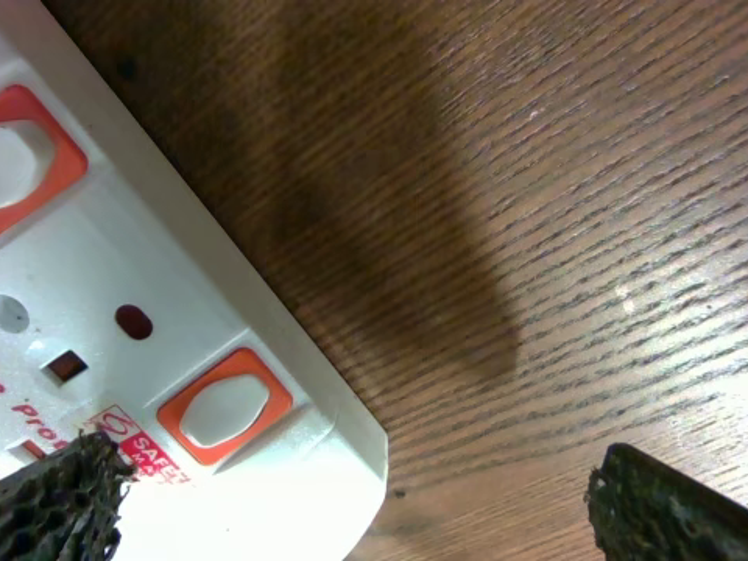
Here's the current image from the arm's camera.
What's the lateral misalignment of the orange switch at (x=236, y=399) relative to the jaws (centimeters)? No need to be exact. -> Left by 2 centimeters
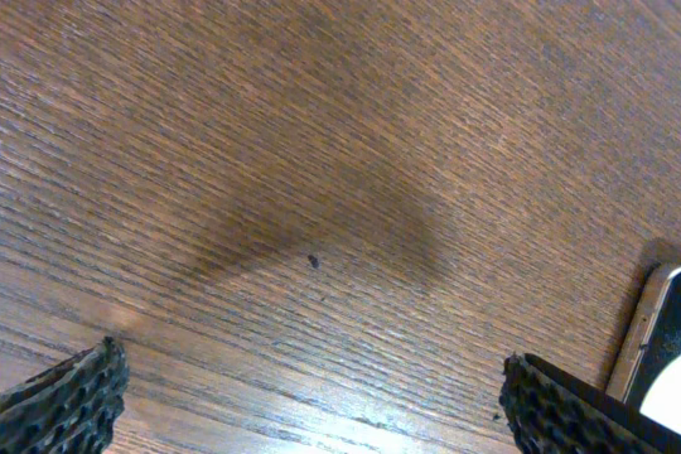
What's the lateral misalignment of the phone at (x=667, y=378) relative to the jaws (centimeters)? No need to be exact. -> Right by 11 centimeters
